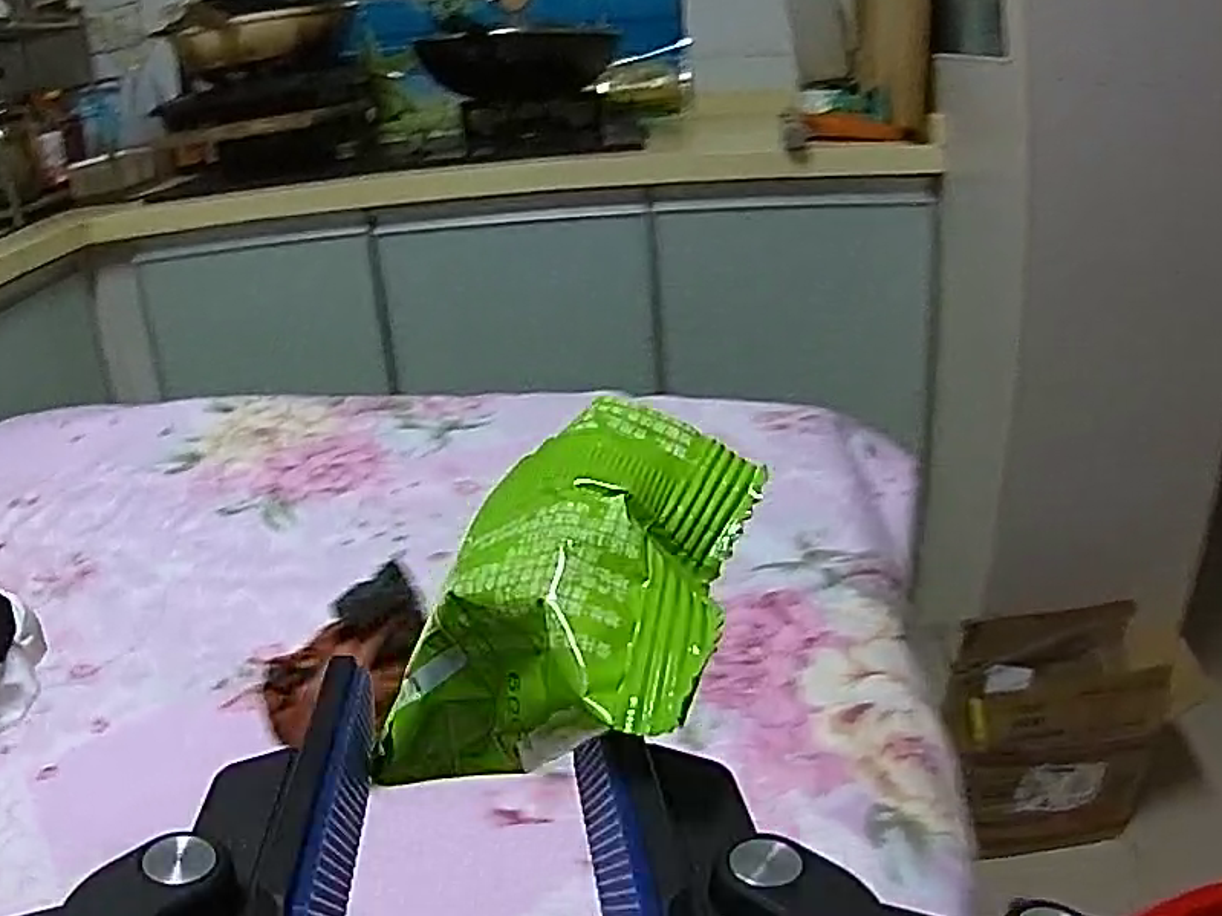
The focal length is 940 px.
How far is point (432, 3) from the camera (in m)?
1.573
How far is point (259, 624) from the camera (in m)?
0.426
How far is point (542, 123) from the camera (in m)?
1.385
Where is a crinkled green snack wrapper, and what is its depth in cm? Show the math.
Position in the image: (571, 624)
Opposite edges: (453, 567), (699, 675)
Apparent size = √((699 − 453)² + (675 − 567)²) = 269 px
Physical size ≈ 3.6 cm
Depth = focal length × physical size ÷ apparent size = 940 × 3.6 ÷ 269 = 12.6 cm
